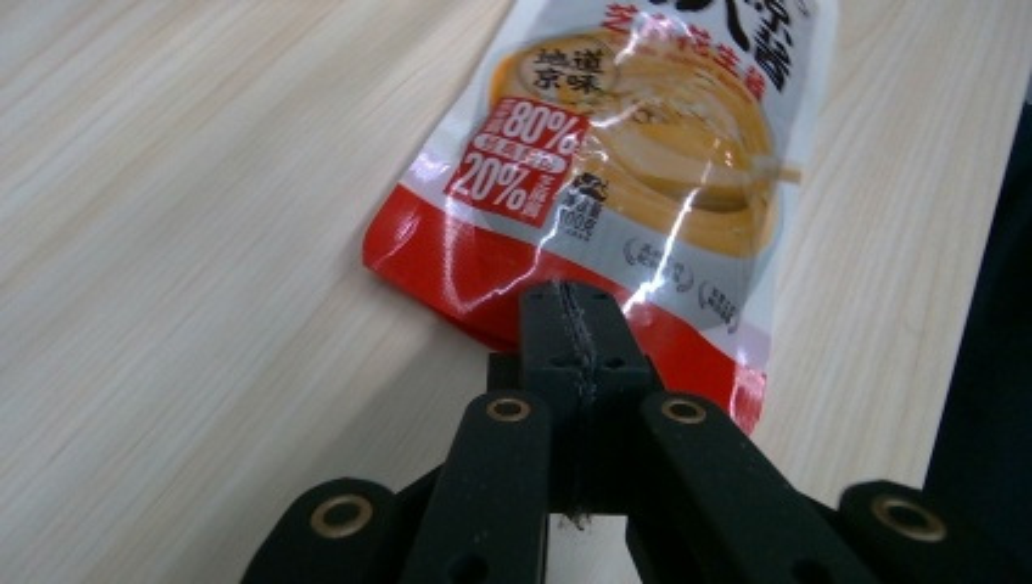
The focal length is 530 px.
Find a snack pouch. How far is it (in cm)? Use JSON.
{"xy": [604, 173], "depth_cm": 12.3}
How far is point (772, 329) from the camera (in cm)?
13.3
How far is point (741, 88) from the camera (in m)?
0.141
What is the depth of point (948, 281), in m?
0.155
